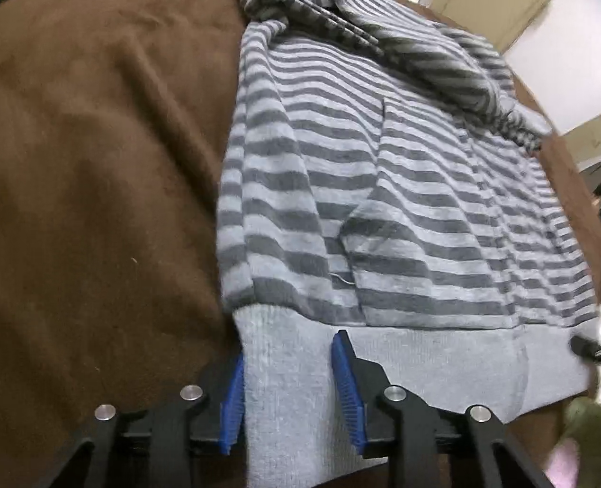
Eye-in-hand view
Euclidean distance the brown plush bed cover @ (66, 181) to the ribbed grey cuff @ (283, 408) - 15.4cm
the brown plush bed cover @ (66, 181) camera distance - 11.6cm
the point at (528, 334) depth (from camera) - 17.2cm
measured depth of the point at (313, 105) - 18.4cm
the point at (240, 262) distance to camera - 11.7cm
